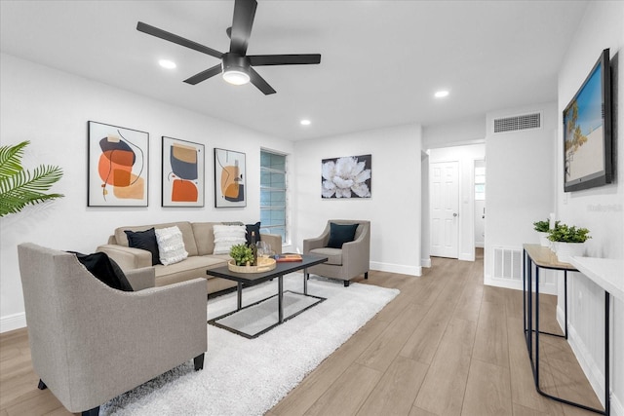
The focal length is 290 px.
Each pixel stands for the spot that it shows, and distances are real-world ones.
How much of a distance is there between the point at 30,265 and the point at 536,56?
4.06 m

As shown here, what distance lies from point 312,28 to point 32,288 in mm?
2434

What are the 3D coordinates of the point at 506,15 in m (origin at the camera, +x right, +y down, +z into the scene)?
(1.39, -1.38, 2.06)

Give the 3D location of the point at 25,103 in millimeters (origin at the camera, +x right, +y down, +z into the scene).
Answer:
(-2670, -973, 2680)

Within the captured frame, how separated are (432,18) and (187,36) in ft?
6.25

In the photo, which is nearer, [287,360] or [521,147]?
[287,360]

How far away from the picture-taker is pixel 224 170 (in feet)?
14.9

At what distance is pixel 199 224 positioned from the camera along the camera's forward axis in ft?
13.1

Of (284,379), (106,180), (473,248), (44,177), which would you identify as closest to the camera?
(284,379)

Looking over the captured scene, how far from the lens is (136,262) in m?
2.66

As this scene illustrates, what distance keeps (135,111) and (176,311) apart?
285 centimetres

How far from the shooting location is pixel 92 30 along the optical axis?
2.25 metres

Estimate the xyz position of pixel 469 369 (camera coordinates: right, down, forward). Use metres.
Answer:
(1.10, 1.13, 2.00)

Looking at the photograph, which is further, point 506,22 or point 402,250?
point 402,250

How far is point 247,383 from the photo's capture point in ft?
5.92

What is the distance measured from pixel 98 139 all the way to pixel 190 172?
1134 mm

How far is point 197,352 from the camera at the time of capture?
72.8 inches

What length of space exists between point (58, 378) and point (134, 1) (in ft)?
7.49

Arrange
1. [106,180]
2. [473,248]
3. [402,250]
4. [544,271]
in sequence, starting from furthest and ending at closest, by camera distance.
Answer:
[473,248] → [402,250] → [544,271] → [106,180]

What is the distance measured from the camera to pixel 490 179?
4.05 m

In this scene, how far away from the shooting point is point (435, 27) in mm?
2203

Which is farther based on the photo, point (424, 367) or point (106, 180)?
point (106, 180)

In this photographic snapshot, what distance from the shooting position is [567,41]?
7.80ft
